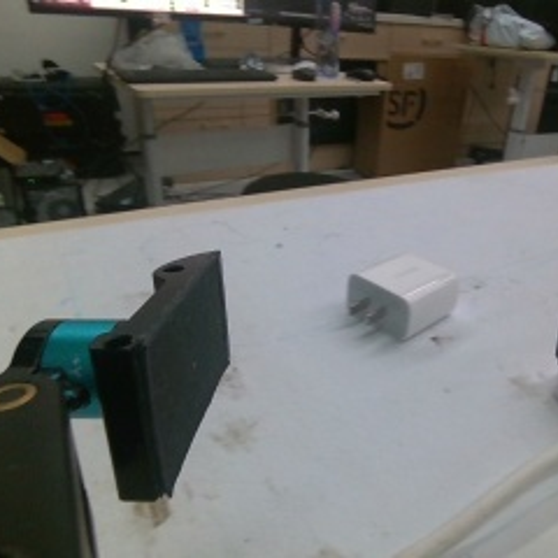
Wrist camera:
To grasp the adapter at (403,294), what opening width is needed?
6.2 centimetres

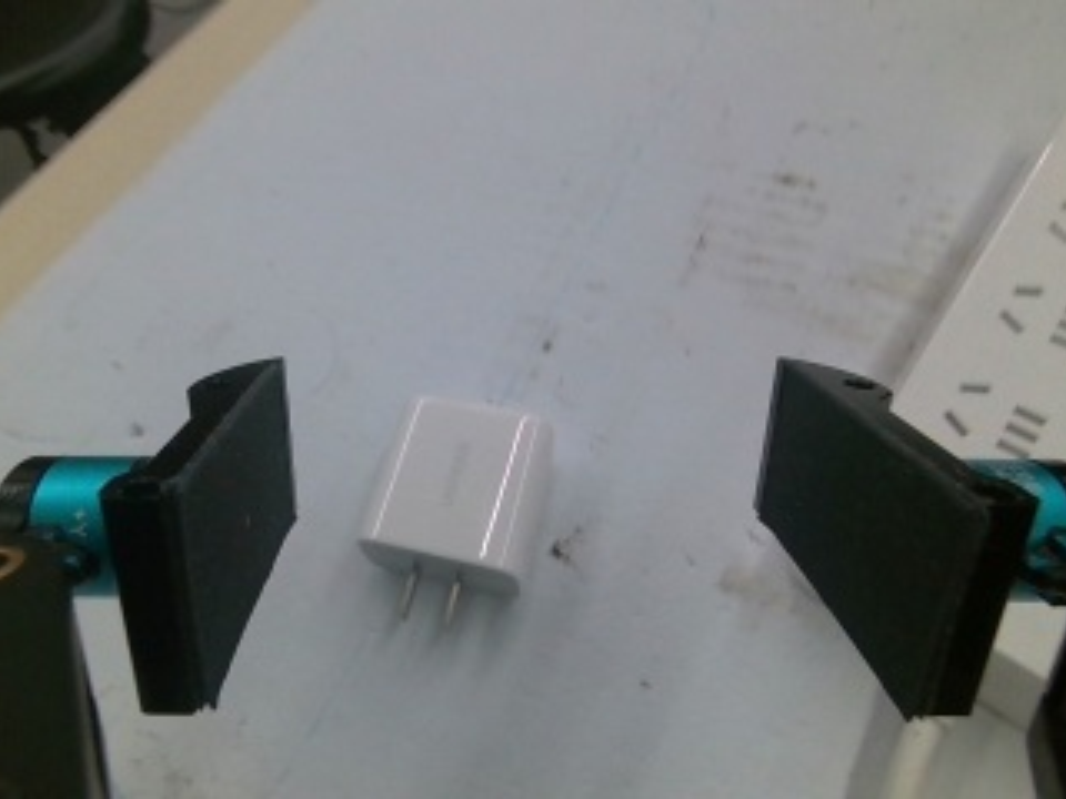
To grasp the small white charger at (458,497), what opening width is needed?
4.5 centimetres

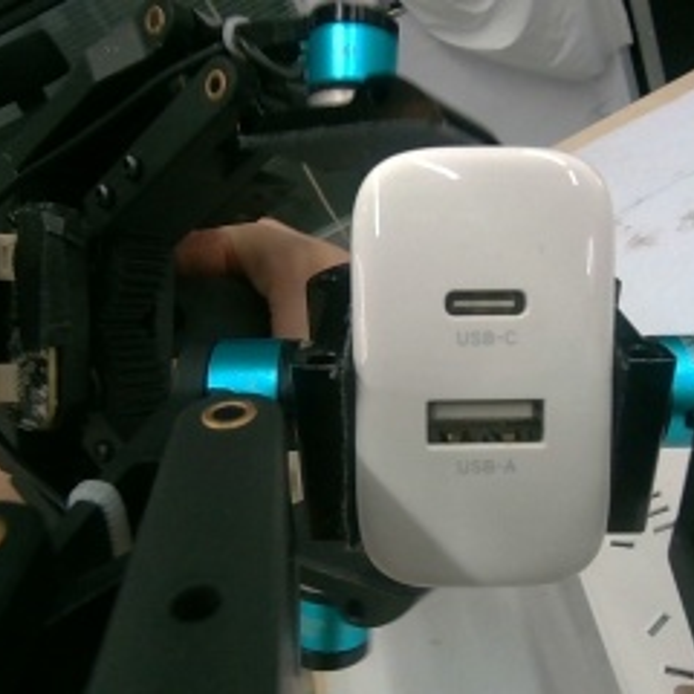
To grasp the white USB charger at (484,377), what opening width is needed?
3.5 centimetres

